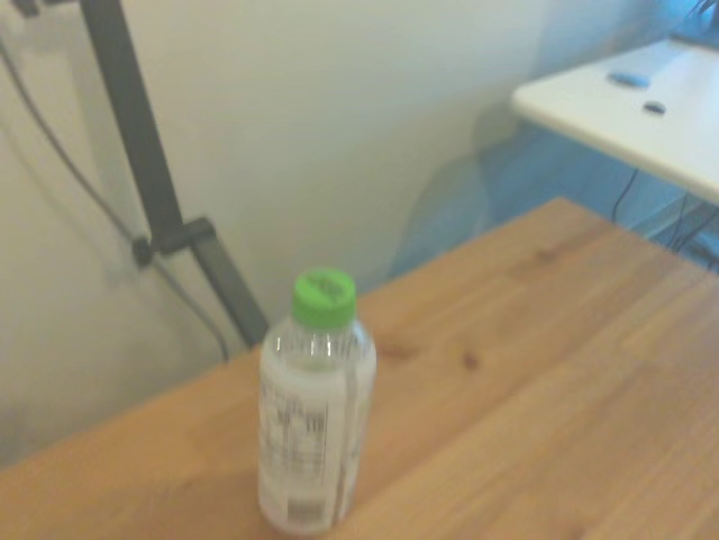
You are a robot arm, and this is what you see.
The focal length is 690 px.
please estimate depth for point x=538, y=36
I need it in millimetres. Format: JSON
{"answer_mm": 1138}
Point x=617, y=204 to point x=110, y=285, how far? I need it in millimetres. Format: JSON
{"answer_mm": 1337}
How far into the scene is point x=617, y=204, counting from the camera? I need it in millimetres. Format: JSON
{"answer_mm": 1733}
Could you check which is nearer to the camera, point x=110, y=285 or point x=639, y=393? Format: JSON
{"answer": "point x=639, y=393"}
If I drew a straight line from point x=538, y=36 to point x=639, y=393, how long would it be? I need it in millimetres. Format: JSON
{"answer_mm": 760}
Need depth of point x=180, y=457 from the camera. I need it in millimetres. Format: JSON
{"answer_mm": 471}
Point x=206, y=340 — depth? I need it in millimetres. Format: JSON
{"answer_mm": 950}
